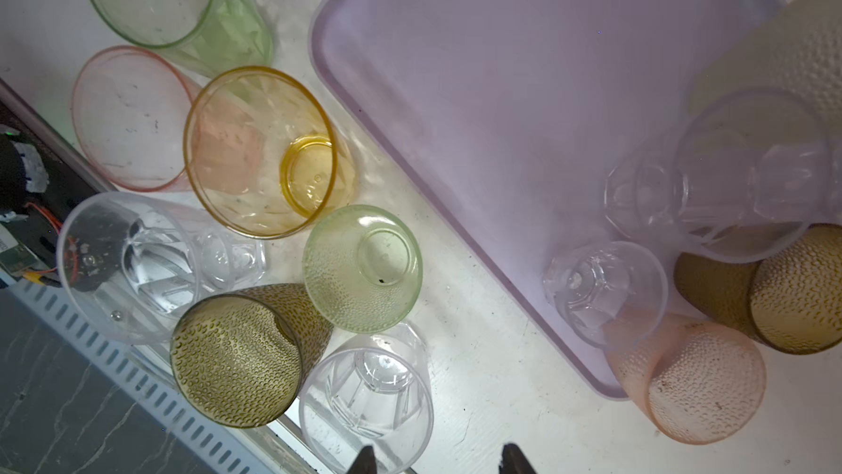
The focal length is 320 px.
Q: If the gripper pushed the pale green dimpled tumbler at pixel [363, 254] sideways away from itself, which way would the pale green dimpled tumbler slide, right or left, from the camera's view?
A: left
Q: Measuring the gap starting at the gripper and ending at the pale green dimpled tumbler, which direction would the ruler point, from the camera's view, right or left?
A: left
